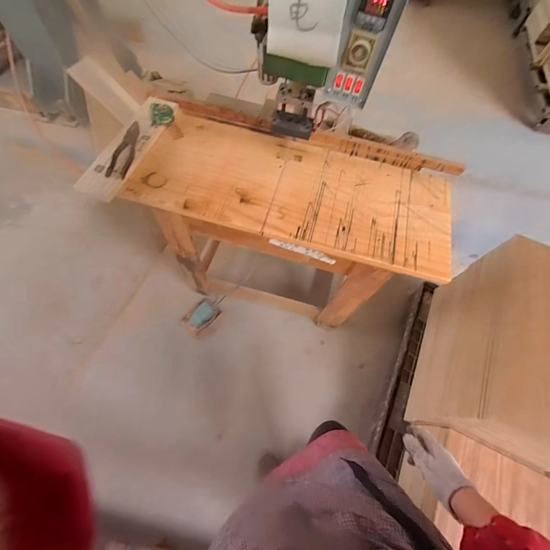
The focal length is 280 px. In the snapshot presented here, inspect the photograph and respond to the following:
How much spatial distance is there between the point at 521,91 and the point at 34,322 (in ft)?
9.279

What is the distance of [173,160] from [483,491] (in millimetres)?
1263

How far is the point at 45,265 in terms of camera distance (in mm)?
1385

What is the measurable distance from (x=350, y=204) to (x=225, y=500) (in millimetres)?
1205

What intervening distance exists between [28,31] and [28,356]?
51.61 inches

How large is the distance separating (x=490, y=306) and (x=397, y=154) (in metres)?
0.594

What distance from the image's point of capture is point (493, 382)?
769 millimetres

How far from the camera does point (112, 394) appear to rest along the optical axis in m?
1.206

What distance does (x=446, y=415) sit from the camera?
2.880 feet

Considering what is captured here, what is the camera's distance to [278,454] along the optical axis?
1192mm

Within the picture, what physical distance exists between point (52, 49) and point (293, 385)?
1.790 meters

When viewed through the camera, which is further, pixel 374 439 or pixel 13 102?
pixel 13 102

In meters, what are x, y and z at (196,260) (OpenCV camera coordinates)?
(-0.297, -0.054, 1.059)

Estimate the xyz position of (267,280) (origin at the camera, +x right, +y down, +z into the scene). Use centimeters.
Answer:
(-3.9, 2.9, 145.6)

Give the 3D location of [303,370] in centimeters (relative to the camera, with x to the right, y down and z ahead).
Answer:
(13.3, 45.5, 133.0)

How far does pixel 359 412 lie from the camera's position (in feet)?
4.085

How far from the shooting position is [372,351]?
4.414 feet

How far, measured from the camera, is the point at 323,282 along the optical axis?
1500 mm

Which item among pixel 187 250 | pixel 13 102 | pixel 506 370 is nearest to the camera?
pixel 506 370

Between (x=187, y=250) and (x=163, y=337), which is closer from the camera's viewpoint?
(x=187, y=250)

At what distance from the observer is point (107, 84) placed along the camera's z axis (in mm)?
1232

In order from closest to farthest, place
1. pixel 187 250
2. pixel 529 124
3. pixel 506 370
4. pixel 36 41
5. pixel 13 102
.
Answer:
pixel 506 370, pixel 187 250, pixel 36 41, pixel 13 102, pixel 529 124

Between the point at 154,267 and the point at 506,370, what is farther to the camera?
the point at 154,267
